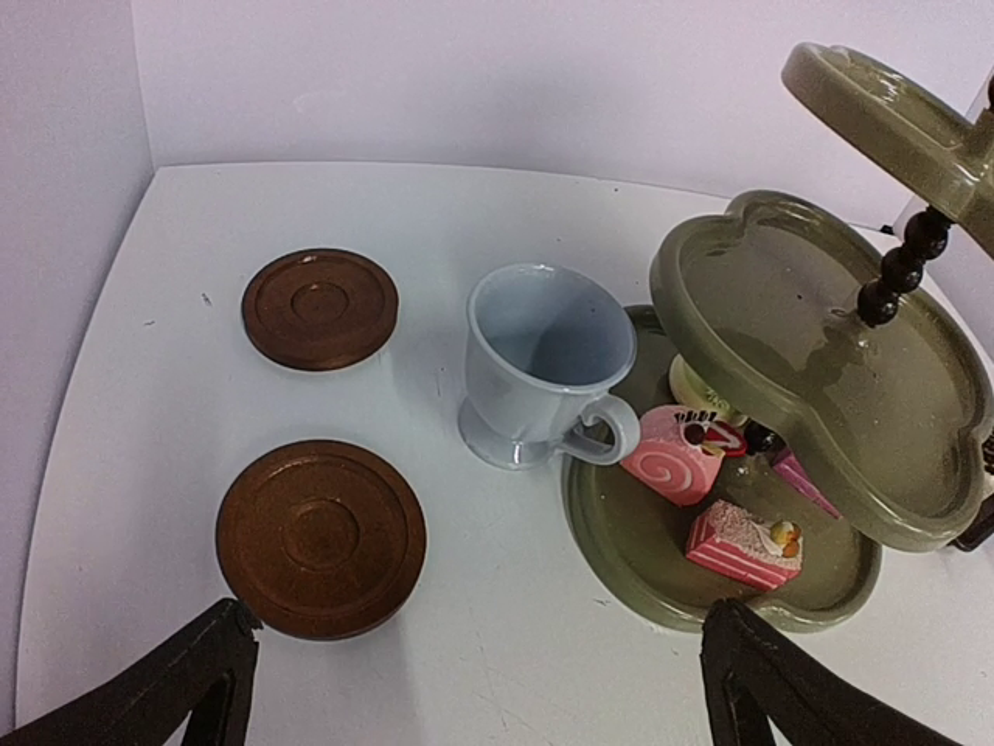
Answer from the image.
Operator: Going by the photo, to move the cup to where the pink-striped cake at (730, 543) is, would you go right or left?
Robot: Right.
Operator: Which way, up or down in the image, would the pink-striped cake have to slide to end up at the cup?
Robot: Up.
